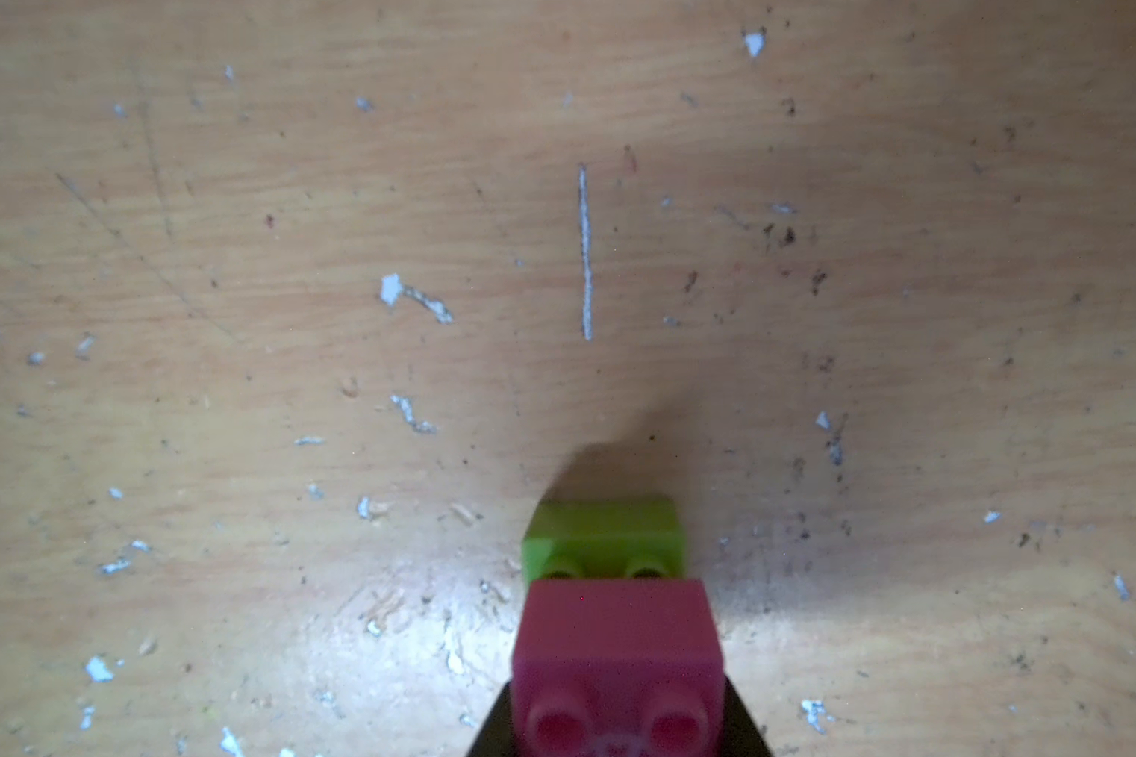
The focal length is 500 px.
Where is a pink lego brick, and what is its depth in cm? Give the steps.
Position in the image: (618, 667)
Opposite edges: (512, 712), (722, 712)
Span in the image = 722 - 512 = 210 px
True span ≈ 2.9 cm
Depth = focal length * true span / span in the image = 500 * 2.9 / 210 = 6.9 cm
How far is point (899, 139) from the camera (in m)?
0.10
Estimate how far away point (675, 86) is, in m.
0.10
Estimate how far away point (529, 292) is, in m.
0.11
